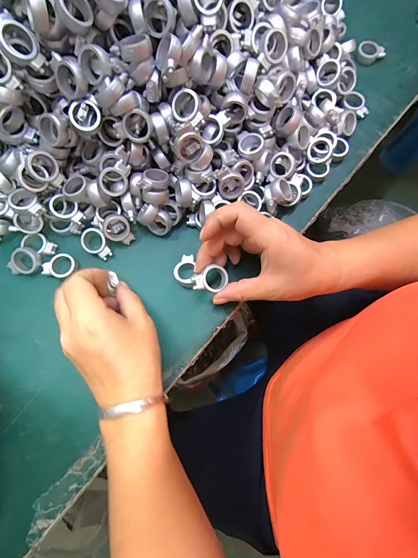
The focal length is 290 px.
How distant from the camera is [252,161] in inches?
11.72

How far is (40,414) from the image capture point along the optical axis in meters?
0.263

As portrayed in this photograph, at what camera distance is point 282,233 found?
23.3cm

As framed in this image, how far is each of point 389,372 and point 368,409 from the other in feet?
0.100

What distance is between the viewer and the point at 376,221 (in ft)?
2.933

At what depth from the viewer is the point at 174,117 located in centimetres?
26.8

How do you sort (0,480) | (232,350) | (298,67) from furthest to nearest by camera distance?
(232,350) → (298,67) → (0,480)

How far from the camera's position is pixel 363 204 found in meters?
0.927

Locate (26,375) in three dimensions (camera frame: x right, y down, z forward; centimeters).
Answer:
(-17.5, 9.2, 27.3)

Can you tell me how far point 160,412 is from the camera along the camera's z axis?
0.720 feet

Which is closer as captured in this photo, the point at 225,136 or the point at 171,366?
the point at 171,366

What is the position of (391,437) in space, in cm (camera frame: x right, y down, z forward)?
(11.1, 9.6, 16.9)

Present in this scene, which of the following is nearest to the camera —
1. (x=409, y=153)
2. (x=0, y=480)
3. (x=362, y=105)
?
(x=0, y=480)

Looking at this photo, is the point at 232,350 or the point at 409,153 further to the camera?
the point at 409,153

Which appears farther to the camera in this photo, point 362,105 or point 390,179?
point 390,179

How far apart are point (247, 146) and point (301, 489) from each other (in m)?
0.303

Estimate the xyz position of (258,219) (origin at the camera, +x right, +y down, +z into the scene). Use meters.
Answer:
(0.039, -0.046, 0.230)

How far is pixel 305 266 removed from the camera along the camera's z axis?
241 millimetres

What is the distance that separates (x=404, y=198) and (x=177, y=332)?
3.563 ft

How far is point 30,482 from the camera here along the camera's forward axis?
0.812 feet

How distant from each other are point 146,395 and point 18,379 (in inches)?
5.76

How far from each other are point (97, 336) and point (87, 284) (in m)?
0.044

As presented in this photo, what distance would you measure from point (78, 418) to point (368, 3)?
58.3 centimetres
